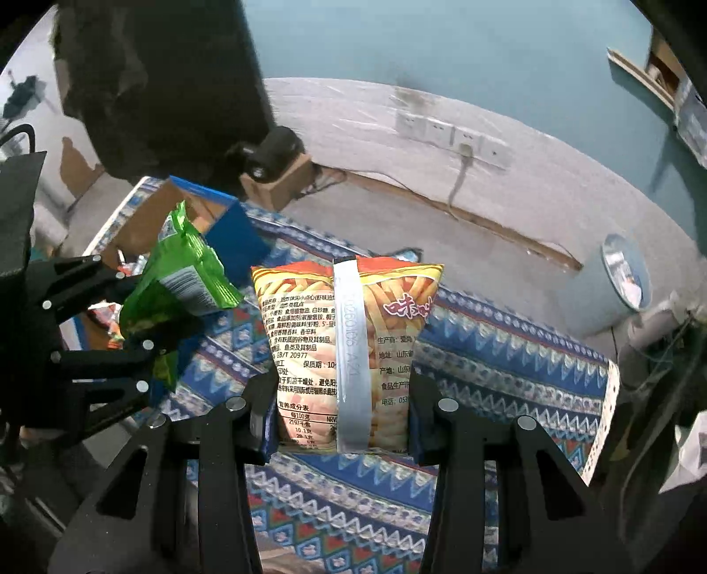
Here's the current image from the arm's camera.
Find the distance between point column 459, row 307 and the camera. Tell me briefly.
Around 13.0 inches.
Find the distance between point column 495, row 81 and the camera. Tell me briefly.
Around 17.4 inches.
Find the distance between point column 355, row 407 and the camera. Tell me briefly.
Around 3.0 inches.
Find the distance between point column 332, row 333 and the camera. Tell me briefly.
Around 3.3 inches.
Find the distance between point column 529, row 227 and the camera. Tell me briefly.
Around 29.1 inches.
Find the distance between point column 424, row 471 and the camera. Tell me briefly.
Around 10.3 inches.
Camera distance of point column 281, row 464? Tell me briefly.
Approximately 10.8 inches.
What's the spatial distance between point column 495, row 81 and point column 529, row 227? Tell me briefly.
Estimated: 19.4 inches.
